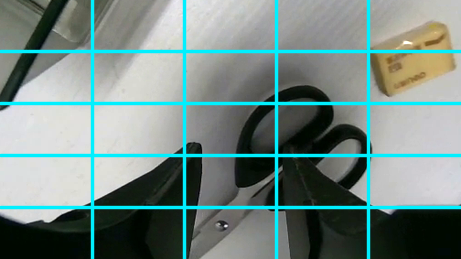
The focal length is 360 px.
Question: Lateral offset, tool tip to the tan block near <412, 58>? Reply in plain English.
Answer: Something like 7.3 centimeters right.

